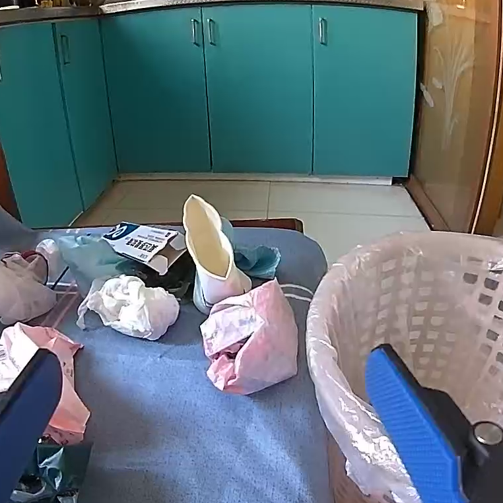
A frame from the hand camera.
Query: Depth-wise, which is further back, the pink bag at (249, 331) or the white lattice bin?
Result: the white lattice bin
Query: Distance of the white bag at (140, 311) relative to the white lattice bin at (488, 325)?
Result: 35.1 centimeters
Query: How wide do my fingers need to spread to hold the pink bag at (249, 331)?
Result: 6.5 centimeters
